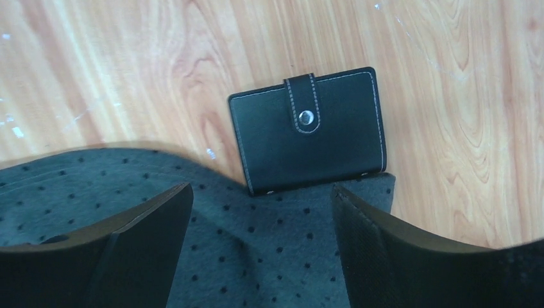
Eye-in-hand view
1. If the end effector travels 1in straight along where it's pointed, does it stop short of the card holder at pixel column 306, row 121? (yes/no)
yes
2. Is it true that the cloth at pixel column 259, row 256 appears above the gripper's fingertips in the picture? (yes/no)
No.
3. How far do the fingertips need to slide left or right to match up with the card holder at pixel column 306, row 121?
Maybe 0.031m right.
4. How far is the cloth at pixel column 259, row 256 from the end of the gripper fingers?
Distance is 0.079m.
